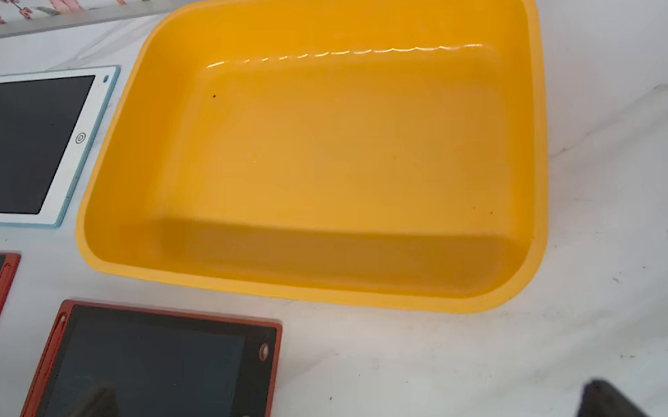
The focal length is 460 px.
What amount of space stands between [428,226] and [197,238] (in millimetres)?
203

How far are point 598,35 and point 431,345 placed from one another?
27.6 cm

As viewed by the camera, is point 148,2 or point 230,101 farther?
point 148,2

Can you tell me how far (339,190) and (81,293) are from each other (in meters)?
0.26

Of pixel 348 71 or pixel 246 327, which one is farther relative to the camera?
pixel 348 71

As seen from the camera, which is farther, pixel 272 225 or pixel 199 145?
pixel 199 145

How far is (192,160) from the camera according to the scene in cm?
44.4

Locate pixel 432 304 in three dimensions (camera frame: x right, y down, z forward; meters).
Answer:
(0.057, 0.050, 0.270)

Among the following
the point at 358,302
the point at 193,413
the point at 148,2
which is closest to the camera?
the point at 358,302

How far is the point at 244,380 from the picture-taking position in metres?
0.36

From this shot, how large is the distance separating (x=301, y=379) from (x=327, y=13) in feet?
0.94

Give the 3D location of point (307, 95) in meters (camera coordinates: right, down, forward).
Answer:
(-0.025, -0.102, 0.430)

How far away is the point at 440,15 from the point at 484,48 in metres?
0.05

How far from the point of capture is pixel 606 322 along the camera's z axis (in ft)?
0.99

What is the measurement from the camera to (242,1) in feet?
1.35

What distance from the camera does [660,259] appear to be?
0.30m

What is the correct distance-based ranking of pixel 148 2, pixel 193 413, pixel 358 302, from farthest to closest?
pixel 148 2 → pixel 193 413 → pixel 358 302

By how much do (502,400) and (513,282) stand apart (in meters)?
0.09

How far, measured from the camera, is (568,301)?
1.028 feet

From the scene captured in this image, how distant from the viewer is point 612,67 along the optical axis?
35.8cm

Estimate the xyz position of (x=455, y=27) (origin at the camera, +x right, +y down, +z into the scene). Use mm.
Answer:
(105, -148, 384)

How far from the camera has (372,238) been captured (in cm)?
36.3

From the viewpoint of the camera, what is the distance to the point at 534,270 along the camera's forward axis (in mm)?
258
